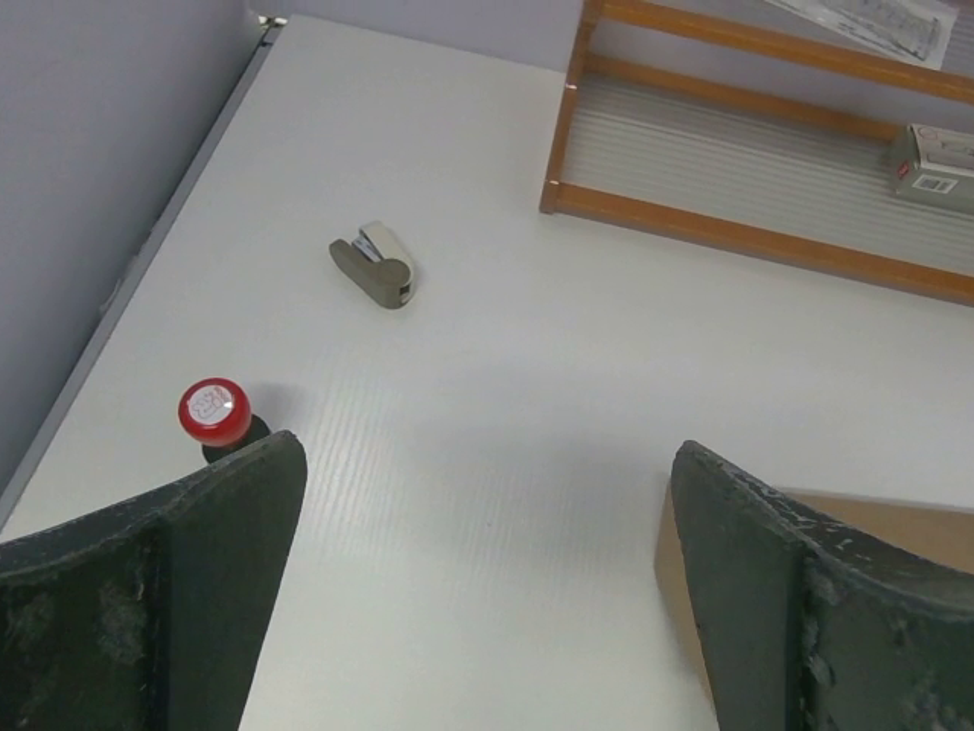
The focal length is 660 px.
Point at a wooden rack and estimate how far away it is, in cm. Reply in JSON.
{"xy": [711, 163], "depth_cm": 57.7}
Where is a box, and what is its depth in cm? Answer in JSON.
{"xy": [970, 174], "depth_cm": 54.8}
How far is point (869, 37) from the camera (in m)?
0.442
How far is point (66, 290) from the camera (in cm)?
45.3
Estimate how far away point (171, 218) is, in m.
0.513
